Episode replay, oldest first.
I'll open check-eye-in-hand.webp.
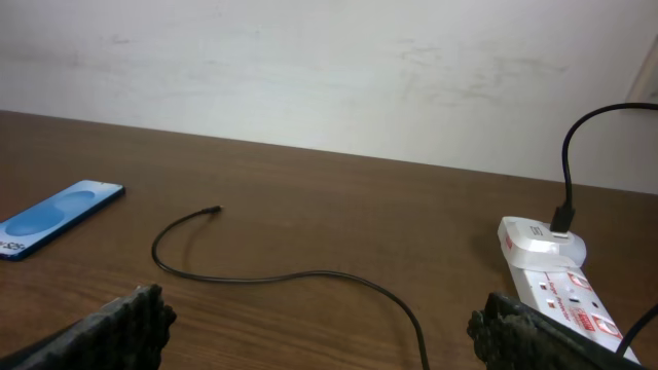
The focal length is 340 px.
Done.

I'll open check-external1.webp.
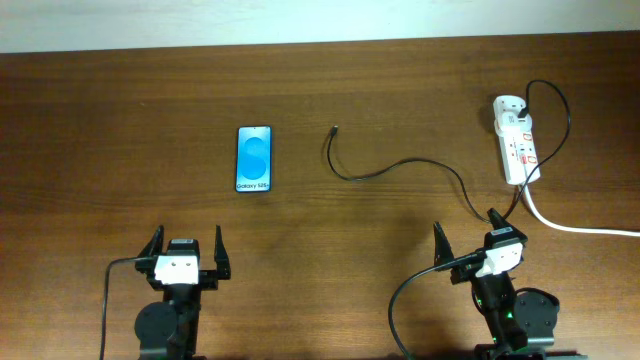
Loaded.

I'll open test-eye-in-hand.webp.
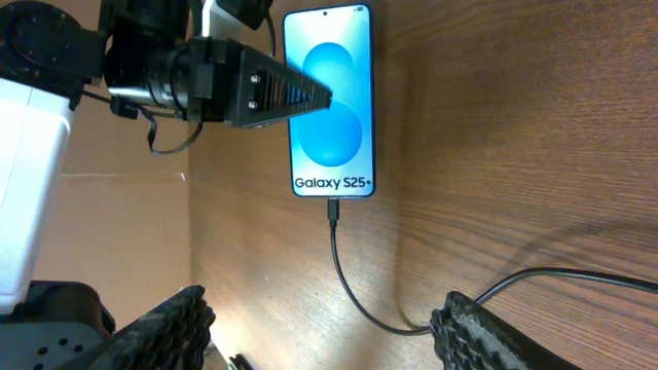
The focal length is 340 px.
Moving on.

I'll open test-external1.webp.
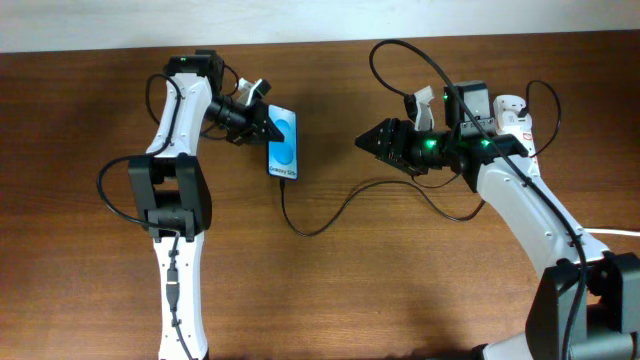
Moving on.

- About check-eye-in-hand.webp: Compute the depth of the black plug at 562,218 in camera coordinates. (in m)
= 0.330
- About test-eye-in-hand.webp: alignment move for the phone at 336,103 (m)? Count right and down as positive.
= 0.007, -0.019
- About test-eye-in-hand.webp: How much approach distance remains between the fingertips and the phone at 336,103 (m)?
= 0.199
